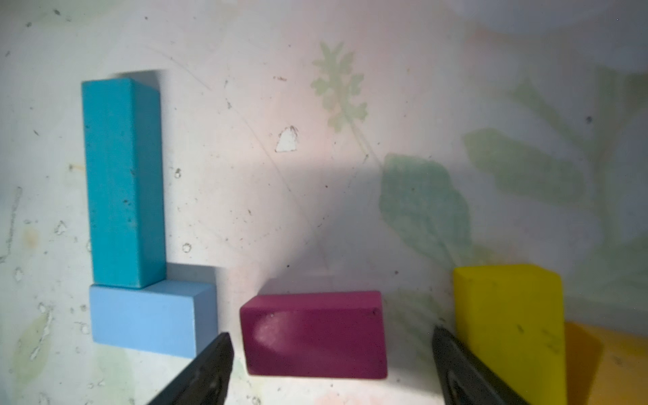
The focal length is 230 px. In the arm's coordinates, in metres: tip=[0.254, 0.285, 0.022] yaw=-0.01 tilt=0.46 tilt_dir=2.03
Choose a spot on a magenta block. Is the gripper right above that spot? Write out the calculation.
Magenta block: at (313, 335)
Going straight down, the gripper lands at: (335, 337)
Gap right in the picture ≈ -0.008 m
Gap up in the picture ≈ 0.003 m
Picture right, in the arm's axes = (cos(yaw), sin(yaw)) = (cos(-0.01), sin(-0.01)) = (1.000, -0.010)
Picture up, in the arm's axes = (-sin(yaw), cos(yaw)) = (0.010, 1.000)
Move = gap right · picture right + gap up · picture up = -0.008 · (1.000, -0.010) + 0.003 · (0.010, 1.000) = (-0.008, 0.003) m
New position = tip + move = (0.254, 0.285) + (-0.008, 0.003) = (0.246, 0.288) m
Length of the move = √((-0.008)² + 0.003²) = 0.009 m
Lined up (within 0.02 m)? 0.009 < 0.02, so yes
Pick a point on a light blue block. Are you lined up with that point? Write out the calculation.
Light blue block: at (143, 315)
Going straight down, the gripper lands at: (335, 337)
Gap right in the picture ≈ -0.088 m
Gap up in the picture ≈ 0.002 m
Picture right, in the arm's axes = (cos(yaw), sin(yaw)) = (cos(-0.01), sin(-0.01)) = (1.000, -0.010)
Picture up, in the arm's axes = (-sin(yaw), cos(yaw)) = (0.010, 1.000)
Move = gap right · picture right + gap up · picture up = -0.088 · (1.000, -0.010) + 0.002 · (0.010, 1.000) = (-0.088, 0.003) m
New position = tip + move = (0.254, 0.285) + (-0.088, 0.003) = (0.166, 0.288) m
Length of the move = √((-0.088)² + 0.003²) = 0.088 m
Lined up (within 0.02 m)? 0.088 ≥ 0.02, so no
